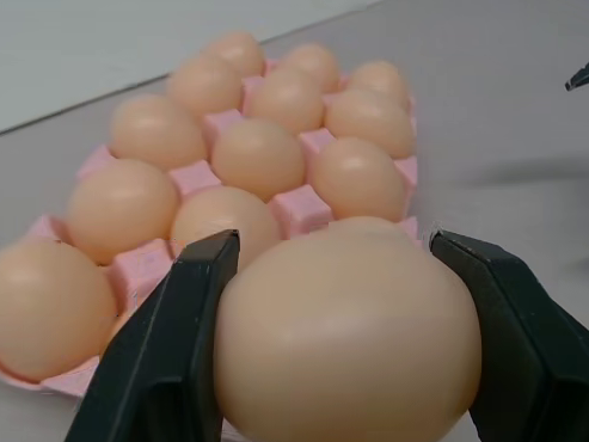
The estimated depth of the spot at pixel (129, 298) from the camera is 14.9 centimetres.
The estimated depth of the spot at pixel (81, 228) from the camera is 16.1 centimetres.
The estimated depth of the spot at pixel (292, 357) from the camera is 6.6 centimetres.
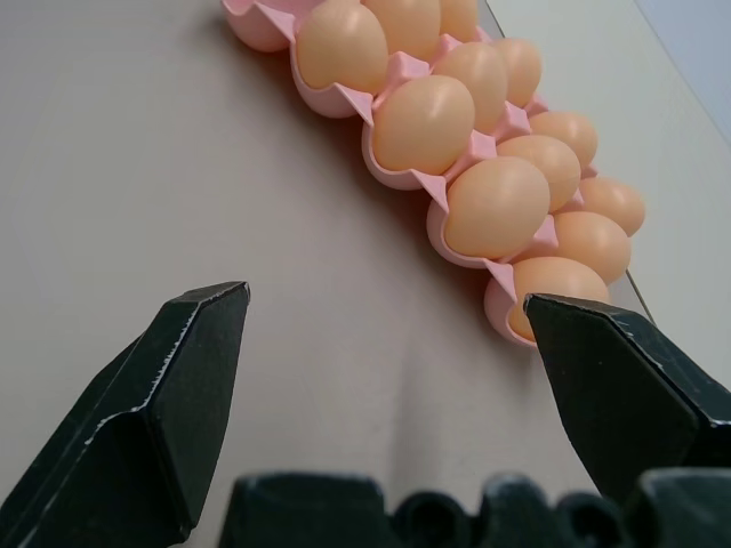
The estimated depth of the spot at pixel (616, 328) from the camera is 7.0 centimetres.
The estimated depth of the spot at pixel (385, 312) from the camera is 17.8 centimetres.
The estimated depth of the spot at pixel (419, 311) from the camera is 18.7 centimetres.
